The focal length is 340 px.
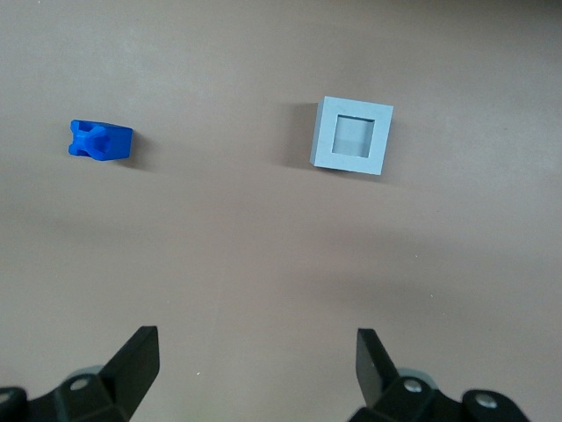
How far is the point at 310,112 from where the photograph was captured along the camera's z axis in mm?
509

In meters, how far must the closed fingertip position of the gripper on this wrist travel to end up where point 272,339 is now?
0.462

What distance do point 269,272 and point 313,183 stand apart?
0.164 meters

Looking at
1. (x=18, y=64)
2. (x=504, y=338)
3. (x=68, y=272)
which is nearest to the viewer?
(x=18, y=64)

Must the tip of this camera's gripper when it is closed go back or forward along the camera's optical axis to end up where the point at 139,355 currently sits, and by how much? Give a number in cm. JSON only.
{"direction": "back", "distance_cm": 3.6}

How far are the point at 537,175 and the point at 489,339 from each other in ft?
0.968

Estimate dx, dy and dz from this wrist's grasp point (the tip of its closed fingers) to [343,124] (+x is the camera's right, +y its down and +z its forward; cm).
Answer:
(8.7, -16.8, 29.1)

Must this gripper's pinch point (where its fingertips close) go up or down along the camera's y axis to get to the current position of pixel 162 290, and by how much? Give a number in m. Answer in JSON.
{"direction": "down", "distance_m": 0.078}

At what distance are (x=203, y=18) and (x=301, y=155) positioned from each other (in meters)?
0.240

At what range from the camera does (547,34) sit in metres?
0.496

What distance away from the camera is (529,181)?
541 mm

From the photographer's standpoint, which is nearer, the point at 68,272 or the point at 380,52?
the point at 380,52

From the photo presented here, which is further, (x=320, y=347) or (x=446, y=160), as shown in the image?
(x=320, y=347)

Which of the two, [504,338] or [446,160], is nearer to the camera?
[446,160]

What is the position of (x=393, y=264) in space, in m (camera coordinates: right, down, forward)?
(0.181, 0.088, 0.563)

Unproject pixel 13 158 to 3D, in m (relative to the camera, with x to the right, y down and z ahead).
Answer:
(-0.412, -0.080, 0.509)

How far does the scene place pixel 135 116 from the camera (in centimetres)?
50.2

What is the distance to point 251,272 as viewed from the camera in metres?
0.558

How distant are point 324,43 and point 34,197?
0.501 meters

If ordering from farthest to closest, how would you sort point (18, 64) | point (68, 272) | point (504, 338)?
1. point (504, 338)
2. point (68, 272)
3. point (18, 64)

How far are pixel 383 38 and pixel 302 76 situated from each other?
12.9 centimetres

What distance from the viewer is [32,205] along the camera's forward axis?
524mm

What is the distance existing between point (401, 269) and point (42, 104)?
0.614 meters

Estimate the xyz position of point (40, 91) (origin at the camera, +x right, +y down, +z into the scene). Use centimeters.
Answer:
(-35.8, -17.6, 49.1)

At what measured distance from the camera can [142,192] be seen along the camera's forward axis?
52.6 centimetres

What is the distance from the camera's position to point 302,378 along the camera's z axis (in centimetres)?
60.3

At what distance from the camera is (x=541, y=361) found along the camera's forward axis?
60.7cm
